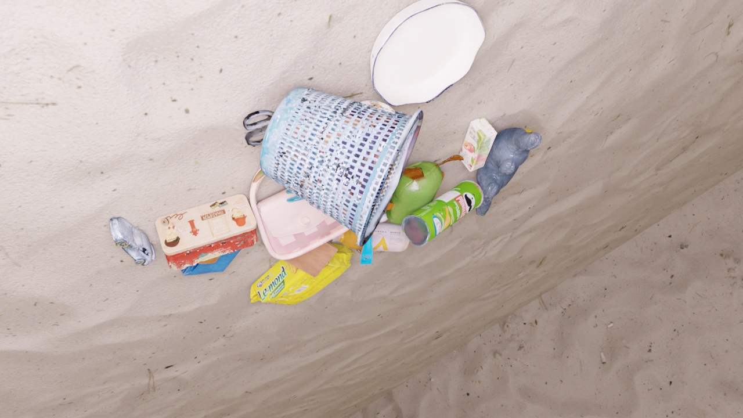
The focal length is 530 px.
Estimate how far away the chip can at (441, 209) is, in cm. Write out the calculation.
Edge pixels: (406, 236), (478, 185)
Real size across the line of sight ≈ 19.5 cm
Size in pixels = √((478 - 406)² + (236 - 185)²) = 88 px
Distance from the camera = focal length × real size / size in pixels = 530 × 19.5 / 88 = 117.4 cm
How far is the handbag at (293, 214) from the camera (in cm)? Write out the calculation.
Edge pixels: (253, 177), (341, 235)
Real size across the line of sight ≈ 20.6 cm
Size in pixels = √((341 - 253)² + (235 - 177)²) = 105 px
Distance from the camera = focal length × real size / size in pixels = 530 × 20.6 / 105 = 104.0 cm
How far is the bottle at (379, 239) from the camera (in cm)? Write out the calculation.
Edge pixels: (338, 239), (409, 241)
Real size across the line of sight ≈ 16.9 cm
Size in pixels = √((409 - 338)² + (241 - 239)²) = 71 px
Distance from the camera = focal length × real size / size in pixels = 530 × 16.9 / 71 = 126.2 cm
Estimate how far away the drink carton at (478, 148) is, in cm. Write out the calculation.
Edge pixels: (487, 120), (467, 168)
Real size across the line of sight ≈ 11.8 cm
Size in pixels = √((487 - 467)² + (168 - 120)²) = 52 px
Distance from the camera = focal length × real size / size in pixels = 530 × 11.8 / 52 = 120.3 cm
